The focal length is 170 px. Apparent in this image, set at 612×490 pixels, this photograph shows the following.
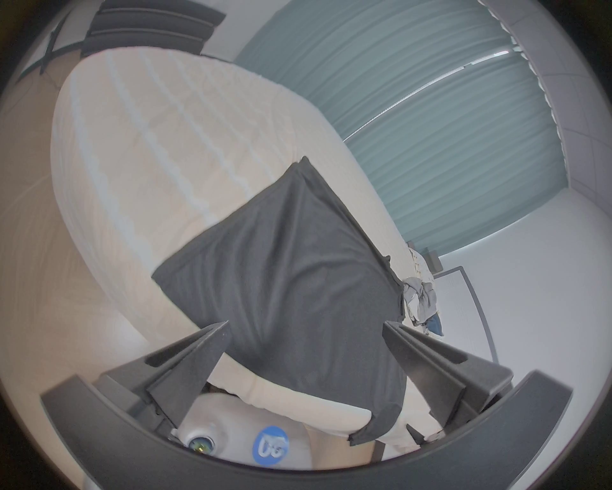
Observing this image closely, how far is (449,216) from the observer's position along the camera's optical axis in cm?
141.1

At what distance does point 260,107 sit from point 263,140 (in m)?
0.168

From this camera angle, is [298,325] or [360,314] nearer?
[298,325]

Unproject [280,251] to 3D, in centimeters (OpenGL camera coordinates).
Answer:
(-3.3, -0.8, -21.3)

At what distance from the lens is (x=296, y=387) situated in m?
0.153

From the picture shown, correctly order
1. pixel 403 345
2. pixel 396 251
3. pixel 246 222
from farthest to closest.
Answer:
pixel 396 251 > pixel 246 222 > pixel 403 345

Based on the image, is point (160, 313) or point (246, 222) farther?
point (246, 222)

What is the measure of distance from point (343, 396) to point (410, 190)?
1783 millimetres

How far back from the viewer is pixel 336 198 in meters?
0.426

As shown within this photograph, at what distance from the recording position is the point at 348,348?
0.243 metres

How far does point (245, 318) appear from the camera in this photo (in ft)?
0.489

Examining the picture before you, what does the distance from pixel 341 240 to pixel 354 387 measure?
0.947 feet

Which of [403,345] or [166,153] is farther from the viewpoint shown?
[166,153]

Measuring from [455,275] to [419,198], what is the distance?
3.162 ft

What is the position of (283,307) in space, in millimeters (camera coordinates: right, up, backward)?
(-26, -73, -185)

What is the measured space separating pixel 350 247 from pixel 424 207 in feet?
5.371

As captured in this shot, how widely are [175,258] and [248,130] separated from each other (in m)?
0.281

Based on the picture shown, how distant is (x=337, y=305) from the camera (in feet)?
0.857

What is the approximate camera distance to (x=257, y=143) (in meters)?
0.281

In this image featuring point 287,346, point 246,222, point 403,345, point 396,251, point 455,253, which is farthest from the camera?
point 455,253

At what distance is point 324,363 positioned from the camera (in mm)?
196

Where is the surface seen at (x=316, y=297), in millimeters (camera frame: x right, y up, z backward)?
(16, -75, -232)

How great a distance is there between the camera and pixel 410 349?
5.8 cm
